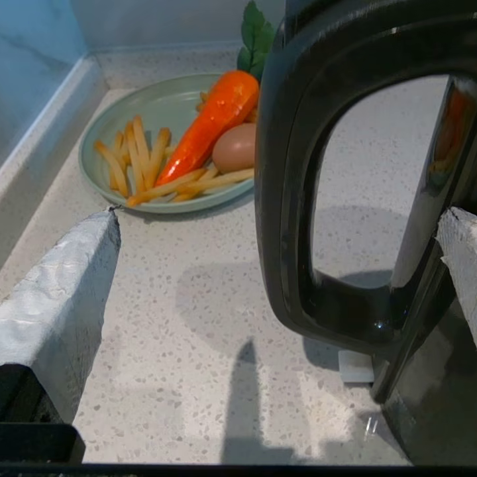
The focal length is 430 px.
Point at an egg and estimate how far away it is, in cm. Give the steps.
Pixel: (234, 148)
Opposite edges: (233, 127), (233, 171)
Size in pixels = 171 - 127 = 44 px
Physical size ~ 3.8 cm
Distance from the camera = focal length * physical size / size in pixels = 430 * 3.8 / 44 = 37.1 cm
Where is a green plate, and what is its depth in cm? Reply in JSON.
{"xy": [163, 101], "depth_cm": 46.2}
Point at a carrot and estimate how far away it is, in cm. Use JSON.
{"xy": [234, 93], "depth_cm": 39.3}
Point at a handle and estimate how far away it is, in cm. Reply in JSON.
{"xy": [366, 45], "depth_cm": 9.4}
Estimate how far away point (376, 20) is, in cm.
9.1
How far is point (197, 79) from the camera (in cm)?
46.3
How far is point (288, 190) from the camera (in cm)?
12.9
